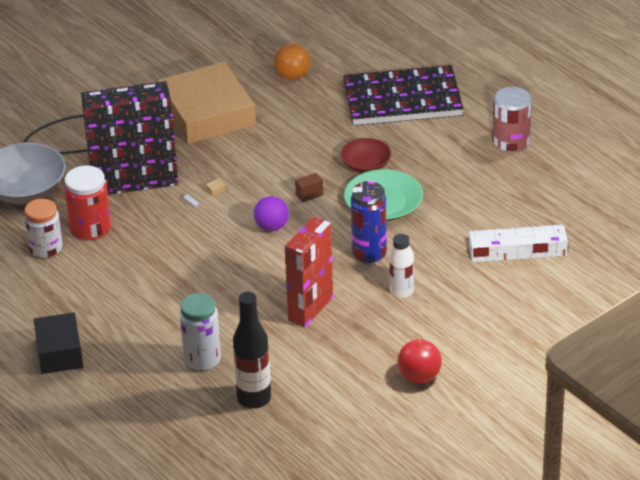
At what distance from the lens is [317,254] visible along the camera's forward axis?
4059mm

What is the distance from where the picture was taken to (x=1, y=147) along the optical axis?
4.549 metres

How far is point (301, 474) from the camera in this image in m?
3.840

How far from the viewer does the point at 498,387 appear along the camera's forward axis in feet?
13.076

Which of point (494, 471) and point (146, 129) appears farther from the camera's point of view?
point (146, 129)

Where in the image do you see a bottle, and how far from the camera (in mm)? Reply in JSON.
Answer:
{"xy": [251, 356], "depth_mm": 3883}

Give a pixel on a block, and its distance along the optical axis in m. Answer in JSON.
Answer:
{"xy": [309, 187], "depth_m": 4.374}

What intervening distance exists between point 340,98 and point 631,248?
28.58 inches

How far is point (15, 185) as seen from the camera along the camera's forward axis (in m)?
4.449

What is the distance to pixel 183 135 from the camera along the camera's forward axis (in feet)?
14.934

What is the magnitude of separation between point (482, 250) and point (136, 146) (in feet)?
2.273

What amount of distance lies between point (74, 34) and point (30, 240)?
0.722 metres

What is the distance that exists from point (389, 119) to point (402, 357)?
75.0 centimetres

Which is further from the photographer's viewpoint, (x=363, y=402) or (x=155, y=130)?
(x=155, y=130)

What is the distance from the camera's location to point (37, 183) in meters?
4.452

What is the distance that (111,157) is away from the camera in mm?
4368

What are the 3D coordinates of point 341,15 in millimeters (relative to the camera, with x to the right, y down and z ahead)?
(46, -477, 4865)

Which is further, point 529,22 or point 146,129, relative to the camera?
point 529,22

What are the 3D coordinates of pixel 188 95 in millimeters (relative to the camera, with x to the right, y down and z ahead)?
(-263, -289, 4576)
